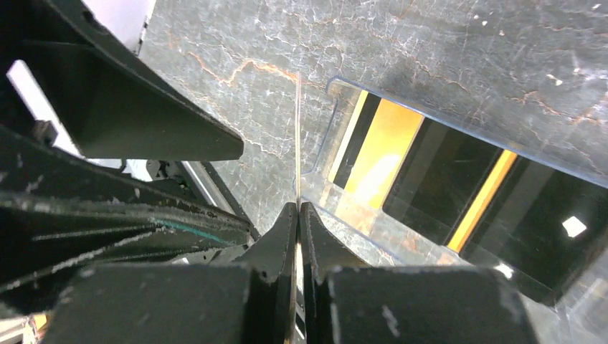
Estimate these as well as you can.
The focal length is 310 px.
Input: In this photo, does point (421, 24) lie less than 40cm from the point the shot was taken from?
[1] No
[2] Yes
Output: [2] Yes
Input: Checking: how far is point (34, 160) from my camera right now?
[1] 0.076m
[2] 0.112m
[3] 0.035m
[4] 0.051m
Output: [1] 0.076m
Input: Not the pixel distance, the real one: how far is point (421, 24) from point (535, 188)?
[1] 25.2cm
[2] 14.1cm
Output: [2] 14.1cm
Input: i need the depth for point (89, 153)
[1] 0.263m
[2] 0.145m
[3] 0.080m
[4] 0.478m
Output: [2] 0.145m
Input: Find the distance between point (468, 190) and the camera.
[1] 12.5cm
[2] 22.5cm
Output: [2] 22.5cm
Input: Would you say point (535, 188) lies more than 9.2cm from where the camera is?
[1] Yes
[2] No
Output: [1] Yes
